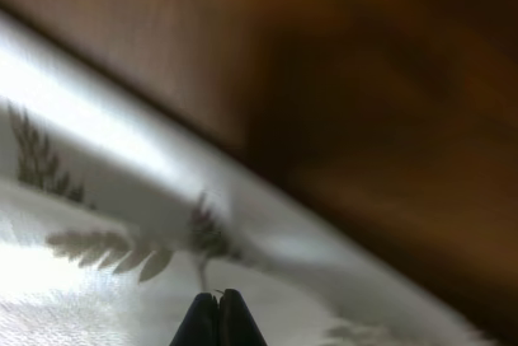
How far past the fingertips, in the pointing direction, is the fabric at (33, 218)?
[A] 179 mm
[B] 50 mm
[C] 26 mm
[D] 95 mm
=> [C] 26 mm
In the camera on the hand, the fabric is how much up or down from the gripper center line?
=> Up 12 mm.
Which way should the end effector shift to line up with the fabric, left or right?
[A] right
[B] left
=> [B] left
